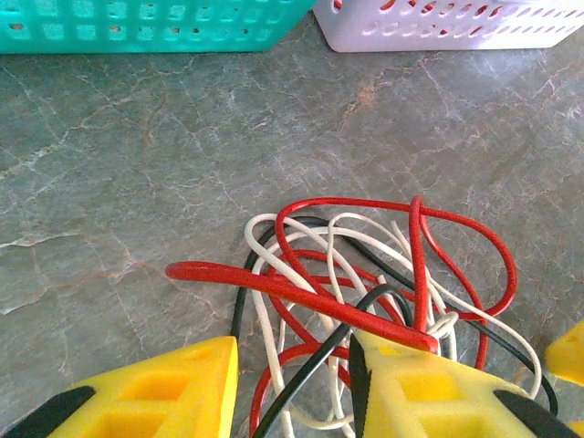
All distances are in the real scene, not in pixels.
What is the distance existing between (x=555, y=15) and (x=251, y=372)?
1.009 feet

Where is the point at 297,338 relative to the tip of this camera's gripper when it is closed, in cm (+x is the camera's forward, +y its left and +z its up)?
(4.9, -0.3, -1.3)

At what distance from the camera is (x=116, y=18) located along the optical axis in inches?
5.11

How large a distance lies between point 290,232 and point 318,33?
128mm

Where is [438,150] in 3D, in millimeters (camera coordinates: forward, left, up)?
(213, -90, 42)

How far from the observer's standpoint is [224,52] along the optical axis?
0.588 ft

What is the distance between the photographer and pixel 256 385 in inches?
5.12

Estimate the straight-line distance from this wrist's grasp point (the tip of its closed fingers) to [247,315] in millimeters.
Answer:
49

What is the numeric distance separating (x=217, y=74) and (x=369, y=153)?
0.087 metres

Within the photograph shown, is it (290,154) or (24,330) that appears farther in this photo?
(290,154)

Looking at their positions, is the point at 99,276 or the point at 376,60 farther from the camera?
the point at 376,60

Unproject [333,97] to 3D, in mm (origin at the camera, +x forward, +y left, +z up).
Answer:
(197, -25, 68)

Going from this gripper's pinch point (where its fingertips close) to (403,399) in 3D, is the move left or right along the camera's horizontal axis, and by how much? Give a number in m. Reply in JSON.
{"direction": "right", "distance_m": 0.019}

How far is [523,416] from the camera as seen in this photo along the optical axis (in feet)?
0.180

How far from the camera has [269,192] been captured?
0.162 m

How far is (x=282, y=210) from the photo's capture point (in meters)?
0.155

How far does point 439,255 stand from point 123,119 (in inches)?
6.33

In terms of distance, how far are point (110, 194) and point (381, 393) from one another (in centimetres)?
11.9

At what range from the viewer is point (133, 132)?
148 millimetres

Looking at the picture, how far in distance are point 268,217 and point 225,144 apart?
3.9 cm

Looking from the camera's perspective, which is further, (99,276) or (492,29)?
(492,29)

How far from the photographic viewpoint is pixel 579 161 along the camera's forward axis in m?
0.268

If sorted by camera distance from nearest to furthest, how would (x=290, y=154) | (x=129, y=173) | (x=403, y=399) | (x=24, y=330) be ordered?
1. (x=403, y=399)
2. (x=24, y=330)
3. (x=129, y=173)
4. (x=290, y=154)

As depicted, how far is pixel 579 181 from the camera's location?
0.259 meters

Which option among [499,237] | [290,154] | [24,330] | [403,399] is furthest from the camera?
[499,237]

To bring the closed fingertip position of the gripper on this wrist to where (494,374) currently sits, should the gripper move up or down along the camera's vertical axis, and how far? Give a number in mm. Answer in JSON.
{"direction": "down", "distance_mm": 40}

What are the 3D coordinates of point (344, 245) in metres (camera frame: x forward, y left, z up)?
(0.167, -0.026, -0.012)
